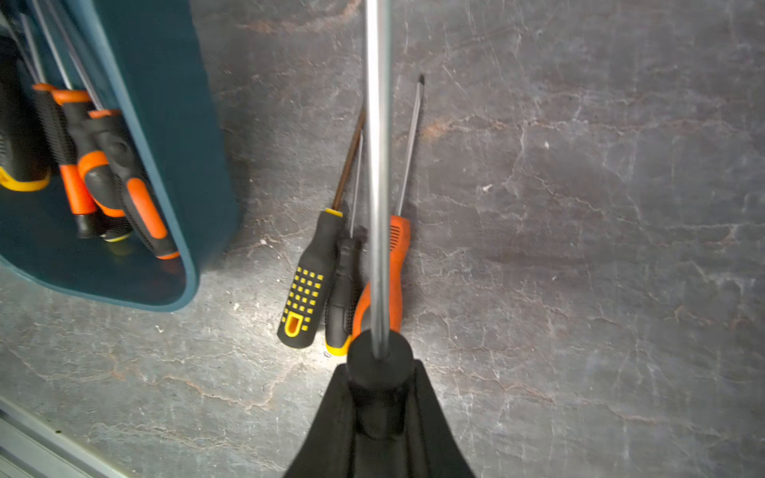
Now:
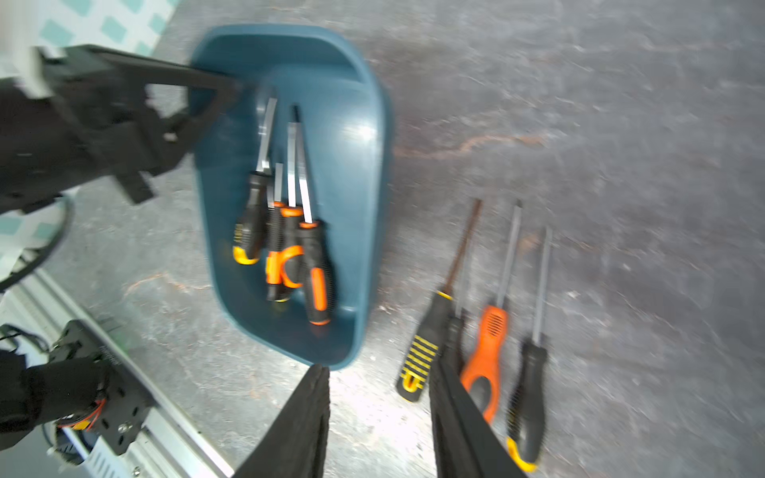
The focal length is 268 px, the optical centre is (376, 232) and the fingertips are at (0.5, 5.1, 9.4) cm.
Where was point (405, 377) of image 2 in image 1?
[286, 320]
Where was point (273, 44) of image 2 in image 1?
out of view
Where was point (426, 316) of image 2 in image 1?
[311, 241]
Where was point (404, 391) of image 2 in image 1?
[286, 337]
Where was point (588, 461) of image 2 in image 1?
[504, 373]
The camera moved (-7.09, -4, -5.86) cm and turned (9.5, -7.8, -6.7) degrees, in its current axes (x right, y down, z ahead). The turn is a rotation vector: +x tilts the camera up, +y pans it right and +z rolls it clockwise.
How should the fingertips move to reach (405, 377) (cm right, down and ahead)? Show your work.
Same point in image 1: (286, 320)
Lens distortion: small
Without the rotation = (286, 320) rotated by (-9.5, 7.8, 6.7) degrees = (308, 358)
Parallax in x = 308 - 405 = -97 px
Pixels from centre = 308 - 376 = -68 px
Depth = (focal length × move right - pixels from centre × move ahead) / parallax = (268 × (-7.09) - (-68) × (-5.86)) / (-97) = (-1900.12 - 398.48) / (-97) = -2298.6 / (-97) = 23.7 cm
Right of the camera ≈ 2.5 cm
Down from the camera ≈ 12.0 cm
From the fingertips = (right, down, depth) - fingertips = (2.5, 12.0, 23.7) - (0.5, 5.1, 9.4) = (2.0, 6.9, 14.3) cm
If I closed now, would that point be between the fingertips? no
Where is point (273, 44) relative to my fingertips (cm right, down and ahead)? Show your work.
Same point in image 1: out of view, so can't triangulate
Estimated depth ≈ 18.6 cm
Right of the camera ≈ -7.2 cm
Down from the camera ≈ -12.1 cm
From the fingertips = (right, down, depth) - fingertips = (-7.2, -12.1, 18.6) - (0.5, 5.1, 9.4) = (-7.7, -17.2, 9.2) cm
If I closed now, would that point be between the fingertips? no
